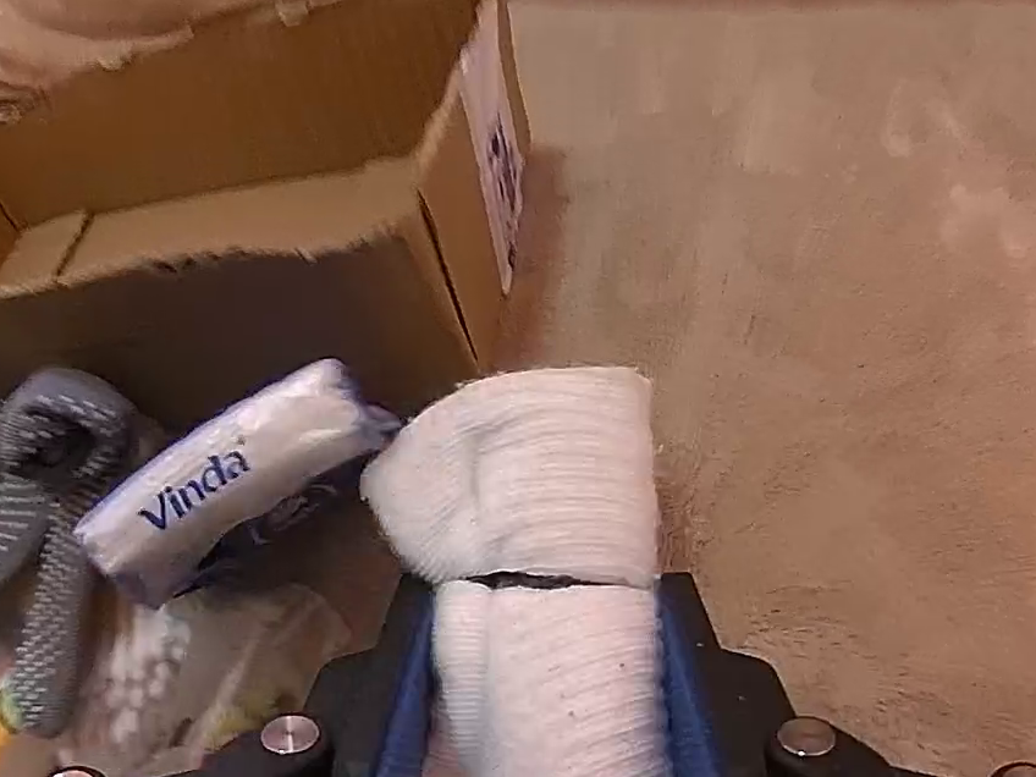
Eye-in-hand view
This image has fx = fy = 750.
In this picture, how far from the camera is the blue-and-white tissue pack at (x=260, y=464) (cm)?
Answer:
10.9 cm.
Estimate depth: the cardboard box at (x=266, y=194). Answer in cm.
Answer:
26.2 cm.
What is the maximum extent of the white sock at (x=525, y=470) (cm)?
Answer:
4.8 cm.
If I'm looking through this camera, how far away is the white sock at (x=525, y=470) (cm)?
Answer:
11.4 cm.
